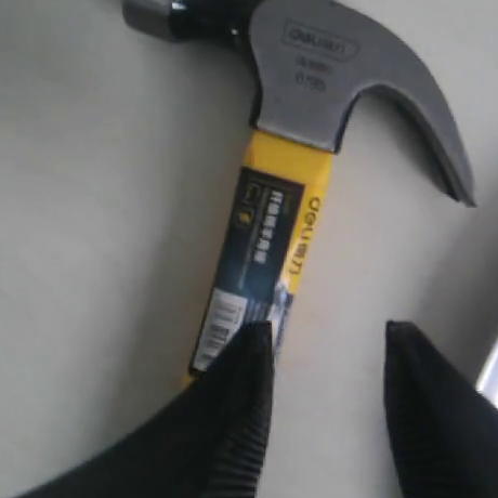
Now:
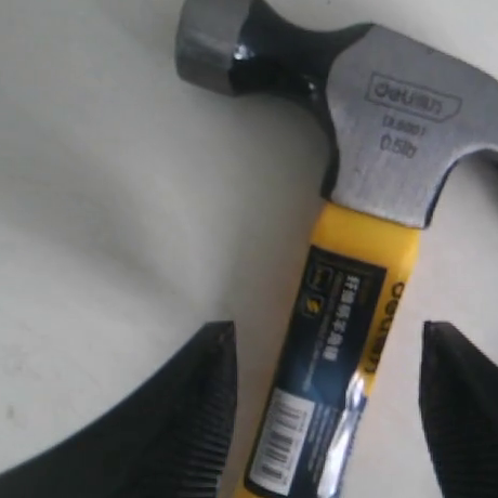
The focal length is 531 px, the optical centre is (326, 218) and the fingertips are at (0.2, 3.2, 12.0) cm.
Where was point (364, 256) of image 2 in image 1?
[286, 174]
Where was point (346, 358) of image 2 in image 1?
[274, 261]
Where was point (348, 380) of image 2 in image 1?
[275, 279]
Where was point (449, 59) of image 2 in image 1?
[348, 10]
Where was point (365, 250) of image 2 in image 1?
[287, 169]
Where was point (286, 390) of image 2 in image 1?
[223, 289]
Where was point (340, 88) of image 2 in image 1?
[260, 32]
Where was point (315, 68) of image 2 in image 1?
[239, 16]
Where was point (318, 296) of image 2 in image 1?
[248, 209]
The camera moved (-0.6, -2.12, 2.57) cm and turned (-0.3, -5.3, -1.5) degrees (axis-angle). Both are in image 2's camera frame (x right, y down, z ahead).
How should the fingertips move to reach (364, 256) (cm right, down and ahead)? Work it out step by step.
Match in image 1: (286, 174)
Lens distortion: small
Corrected for the turn = (286, 174) rotated by (0.3, 5.3, 1.5) degrees = (336, 171)
Shift in y = 171 − 256 = -85 px
Pixels from centre = 171 − 218 = -47 px
Depth = (focal length × move down − pixels from centre × move ahead) ÷ shift = (531 × (-2.12) − (-47) × 2.57) ÷ (-85) = (-1125.72 − (-120.79)) ÷ (-85) = -1004.93 ÷ (-85) = 11.8 cm
Right of the camera = (x − centre x) × depth ÷ focal length = (364 − 326) × 11.8 ÷ 531 = 0.8 cm
Down from the camera = (y − centre y) × depth ÷ focal length = (256 − 218) × 11.8 ÷ 531 = 0.8 cm
From the fingertips = (right, down, depth) − fingertips = (0.8, 0.8, 11.8) − (0.2, 3.2, 12.0) = (0.6, -2.4, -0.2) cm
Between the fingers? no
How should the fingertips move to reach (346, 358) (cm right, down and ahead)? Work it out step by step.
Match in image 1: (274, 261)
Lens distortion: small
Corrected for the turn = (274, 261) rotated by (0.3, 5.3, 1.5) degrees = (322, 257)
Shift in y = 257 − 358 = -101 px
Pixels from centre = 257 − 218 = 39 px
Depth = (focal length × move down − pixels from centre × move ahead) ÷ shift = (531 × (-2.12) − 39 × 2.57) ÷ (-101) = (-1125.72 − 100.23) ÷ (-101) = -1225.95 ÷ (-101) = 12.1 cm
Right of the camera = (x − centre x) × depth ÷ focal length = (346 − 326) × 12.1 ÷ 531 = 0.5 cm
Down from the camera = (y − centre y) × depth ÷ focal length = (358 − 218) × 12.1 ÷ 531 = 3.2 cm
From the fingertips = (right, down, depth) − fingertips = (0.5, 3.2, 12.1) − (0.2, 3.2, 12.0) = (0.3, 0.0, 0.1) cm
Between the fingers? yes
